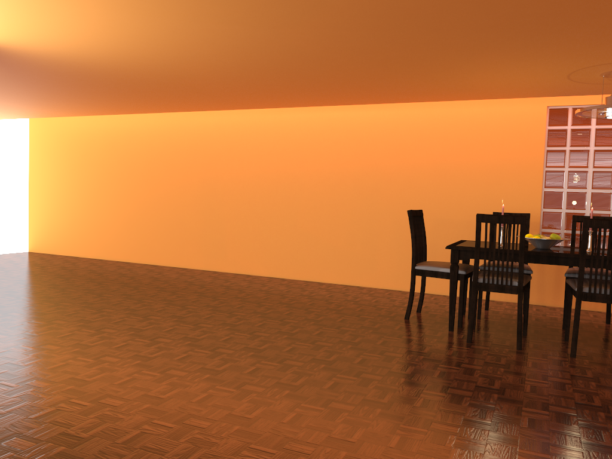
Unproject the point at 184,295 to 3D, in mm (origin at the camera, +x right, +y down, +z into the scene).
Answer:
(-1024, 559, 4484)

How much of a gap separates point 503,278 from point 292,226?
270 cm

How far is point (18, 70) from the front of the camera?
3.88m

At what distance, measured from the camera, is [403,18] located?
2.48 m

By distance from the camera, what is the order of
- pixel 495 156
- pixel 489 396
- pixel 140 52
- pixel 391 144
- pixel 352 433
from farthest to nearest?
pixel 391 144 → pixel 495 156 → pixel 140 52 → pixel 489 396 → pixel 352 433

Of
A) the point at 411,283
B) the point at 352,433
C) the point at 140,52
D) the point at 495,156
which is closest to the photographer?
the point at 352,433

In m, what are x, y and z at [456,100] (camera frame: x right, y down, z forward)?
(1.25, -1.07, 4.40)

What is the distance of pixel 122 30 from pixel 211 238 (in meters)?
3.36

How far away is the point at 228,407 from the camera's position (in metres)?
2.14

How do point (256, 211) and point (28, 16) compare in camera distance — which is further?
point (256, 211)

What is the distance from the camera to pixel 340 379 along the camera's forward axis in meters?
2.52

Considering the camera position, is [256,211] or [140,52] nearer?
[140,52]

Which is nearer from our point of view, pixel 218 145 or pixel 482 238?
pixel 482 238

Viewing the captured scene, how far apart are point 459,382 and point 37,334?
239cm

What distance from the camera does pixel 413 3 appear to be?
7.55 ft

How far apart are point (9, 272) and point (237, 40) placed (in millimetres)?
3899

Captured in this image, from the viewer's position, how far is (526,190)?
4.62 metres

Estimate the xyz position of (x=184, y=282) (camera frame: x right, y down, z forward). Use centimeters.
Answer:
(-117, 52, 511)

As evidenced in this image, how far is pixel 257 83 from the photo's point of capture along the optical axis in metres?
4.02

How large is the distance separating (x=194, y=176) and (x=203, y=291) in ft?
5.91

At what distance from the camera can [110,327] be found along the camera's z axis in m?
3.35

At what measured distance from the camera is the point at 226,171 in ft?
19.2

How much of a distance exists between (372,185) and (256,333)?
2.36m
